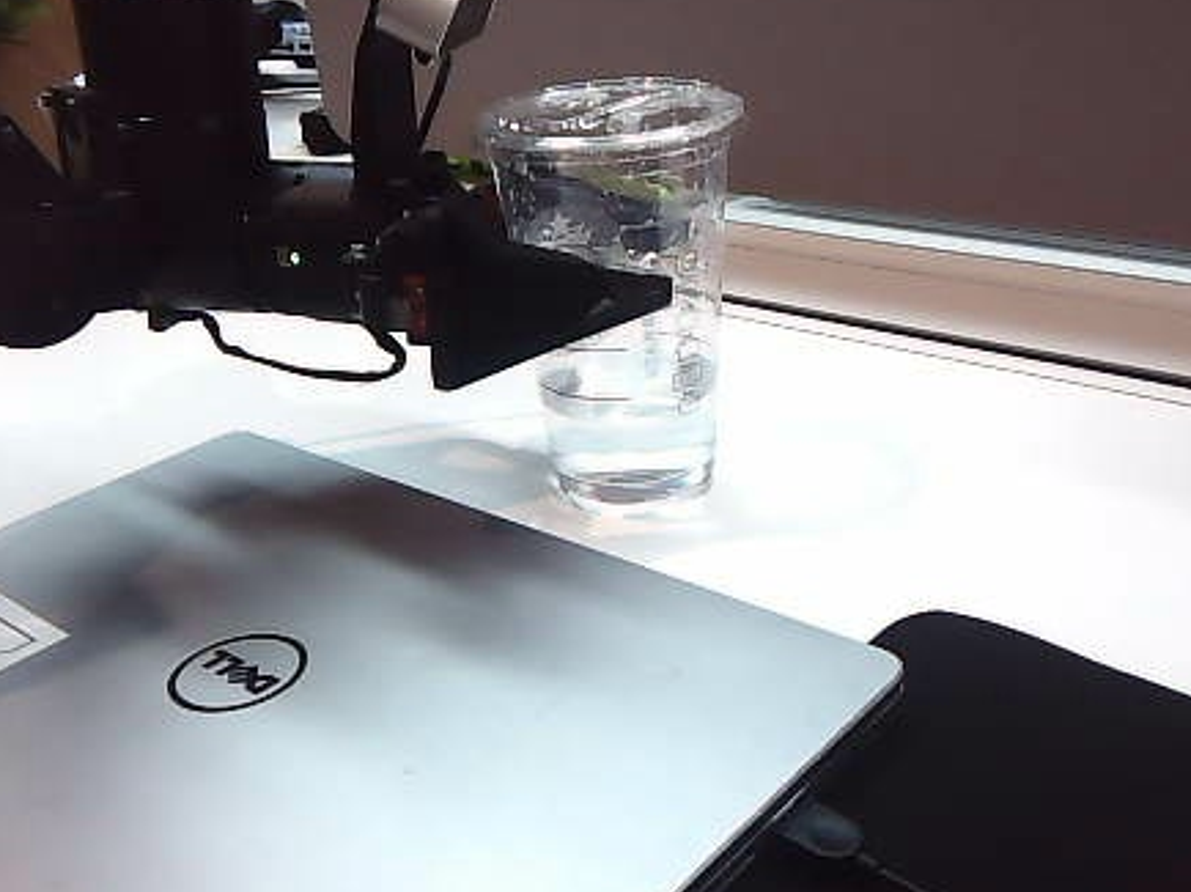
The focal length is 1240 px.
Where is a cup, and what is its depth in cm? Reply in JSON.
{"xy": [610, 168], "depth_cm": 39.2}
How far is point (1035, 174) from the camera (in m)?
0.69
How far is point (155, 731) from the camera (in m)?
0.35
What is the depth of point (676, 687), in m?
0.34
